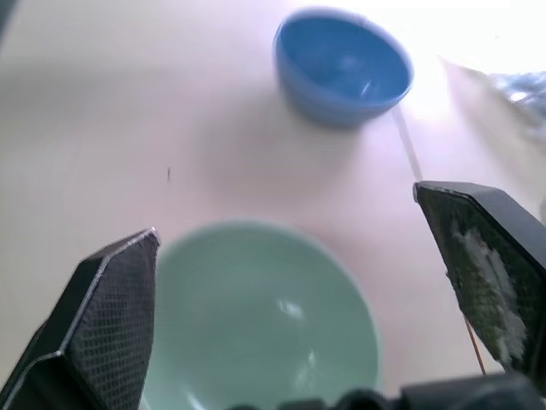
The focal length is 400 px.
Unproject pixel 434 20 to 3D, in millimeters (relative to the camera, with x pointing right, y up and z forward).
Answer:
(234, 268, 577)

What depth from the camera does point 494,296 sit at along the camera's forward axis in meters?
0.074

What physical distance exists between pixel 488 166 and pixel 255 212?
0.273 meters

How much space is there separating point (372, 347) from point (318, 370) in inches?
1.45

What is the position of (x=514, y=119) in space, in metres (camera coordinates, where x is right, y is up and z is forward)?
(0.262, 0.093, 0.440)

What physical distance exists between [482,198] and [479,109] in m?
0.432

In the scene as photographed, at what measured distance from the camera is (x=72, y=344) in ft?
0.197

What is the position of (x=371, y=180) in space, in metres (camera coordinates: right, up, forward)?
(0.093, 0.023, 0.380)

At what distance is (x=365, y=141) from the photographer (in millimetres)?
409

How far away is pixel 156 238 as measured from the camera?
0.102 metres

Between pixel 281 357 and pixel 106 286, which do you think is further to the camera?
pixel 281 357

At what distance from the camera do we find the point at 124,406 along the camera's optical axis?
0.070 m

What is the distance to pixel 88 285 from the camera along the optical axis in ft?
0.225

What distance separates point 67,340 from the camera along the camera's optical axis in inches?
2.34

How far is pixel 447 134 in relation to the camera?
0.439 metres

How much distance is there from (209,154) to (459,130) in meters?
0.283

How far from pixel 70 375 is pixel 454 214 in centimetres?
7.8

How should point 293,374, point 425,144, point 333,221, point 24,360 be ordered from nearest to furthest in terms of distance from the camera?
point 24,360 → point 293,374 → point 333,221 → point 425,144

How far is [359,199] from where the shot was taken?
0.360 metres

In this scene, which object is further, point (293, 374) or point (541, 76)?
point (541, 76)

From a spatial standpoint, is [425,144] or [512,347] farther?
[425,144]

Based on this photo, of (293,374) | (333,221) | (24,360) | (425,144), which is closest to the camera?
(24,360)

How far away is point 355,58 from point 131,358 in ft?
1.323
